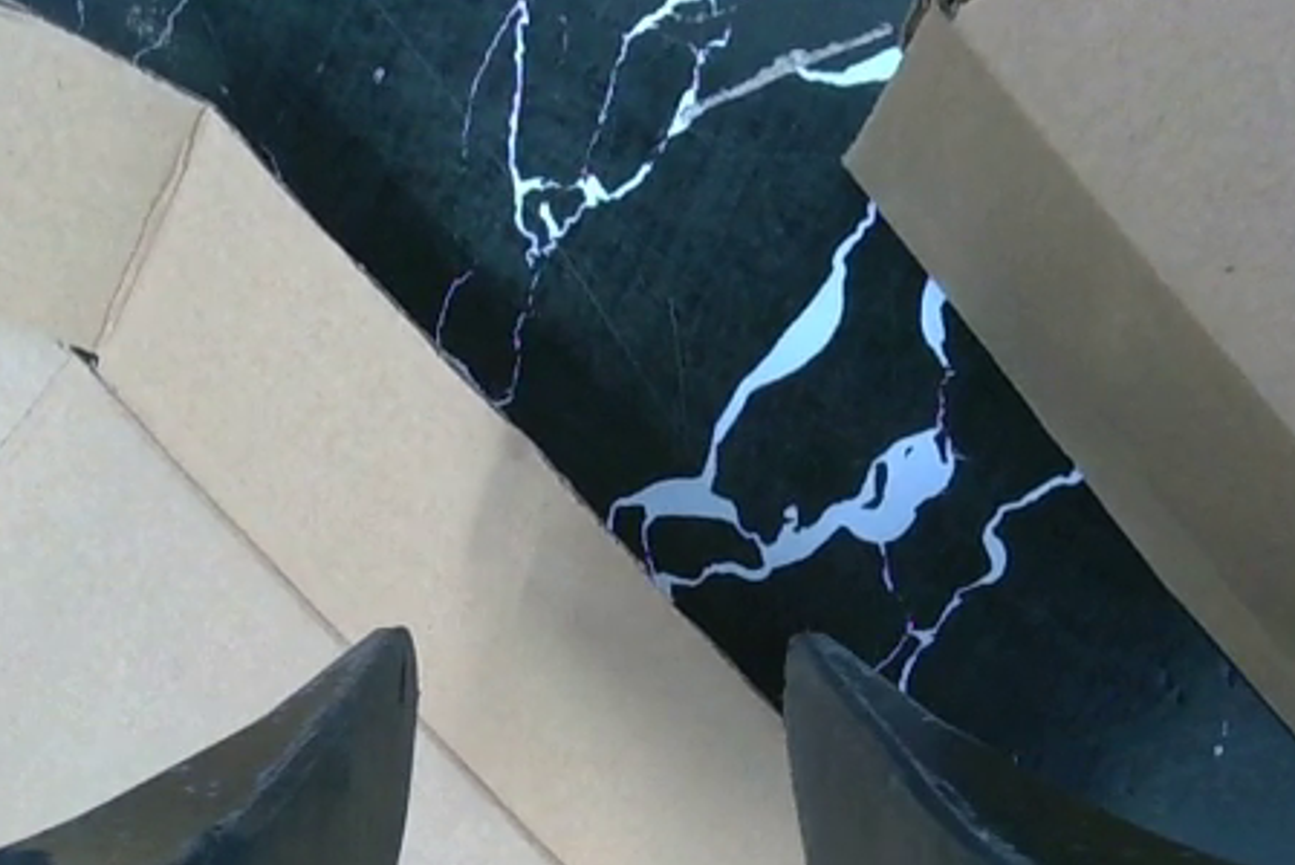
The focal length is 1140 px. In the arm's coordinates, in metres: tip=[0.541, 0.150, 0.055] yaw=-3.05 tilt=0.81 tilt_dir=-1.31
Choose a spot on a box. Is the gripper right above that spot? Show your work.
Box: pixel (1192, 140)
Going straight down, the gripper lands at: (640, 606)
Offset right in the picture ≈ 0.065 m
Offset up in the picture ≈ 0.057 m
Picture right, in the arm's axes = (cos(yaw), sin(yaw)) = (cos(-3.05), sin(-3.05)) = (-0.996, -0.091)
Picture up, in the arm's axes = (-sin(yaw), cos(yaw)) = (0.091, -0.996)
Move = offset right * picture right + offset up * picture up = 0.065 * (-0.996, -0.091) + 0.057 * (0.091, -0.996) = (-0.060, -0.063) m
New position = tip + move = (0.541, 0.150) + (-0.060, -0.063) = (0.481, 0.087) m
Length of the move = sqrt((-0.060)^2 + (-0.063)^2) = 0.087 m
Lined up (within 0.02 m)? 0.087 >= 0.02, so no
